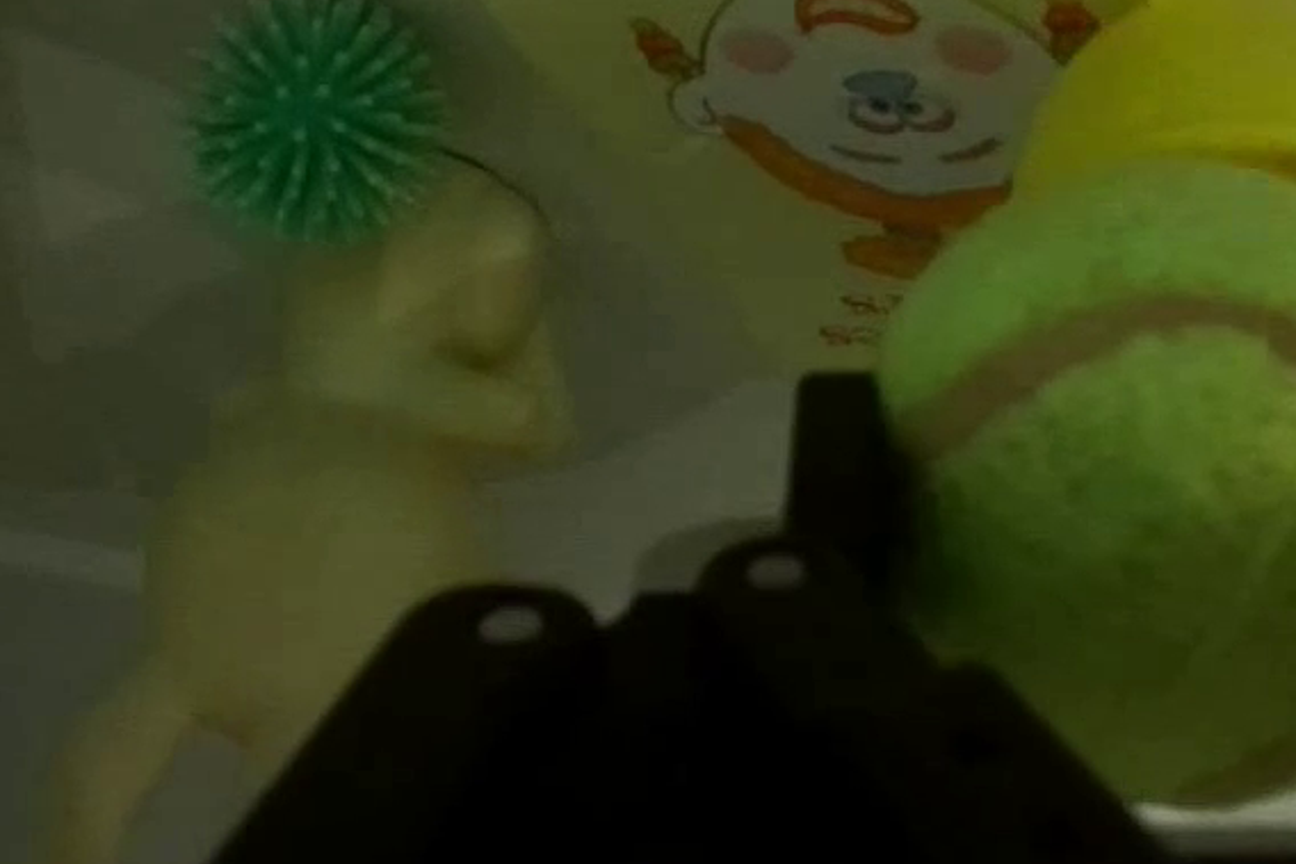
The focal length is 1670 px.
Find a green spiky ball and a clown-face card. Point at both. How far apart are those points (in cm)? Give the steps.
Green spiky ball: pixel (318, 112), depth ≈ 24.0 cm
Clown-face card: pixel (868, 64), depth ≈ 22.9 cm
Offset across the image ≈ 7.9 cm
Depth offset = 24.0 − 22.9 = 1.1 cm
Straight-line distance = √(offset across the image² + depth offset²) = √(7.9² + 1.1²) = 8.0 cm
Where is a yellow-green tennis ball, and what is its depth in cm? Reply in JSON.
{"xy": [1187, 520], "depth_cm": 14.1}
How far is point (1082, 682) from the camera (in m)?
0.147
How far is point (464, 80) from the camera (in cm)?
25.8
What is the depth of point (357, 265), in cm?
26.6
